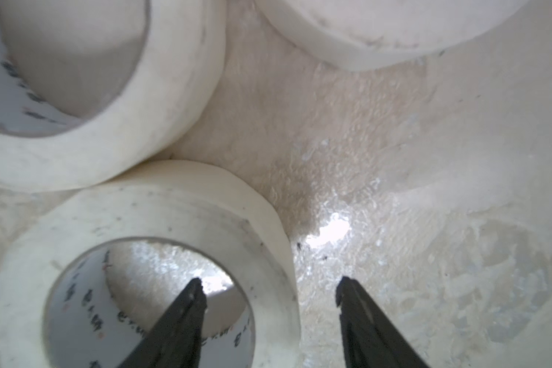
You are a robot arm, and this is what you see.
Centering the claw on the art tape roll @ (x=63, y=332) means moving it 8 centimetres to the left and 2 centimetres down.
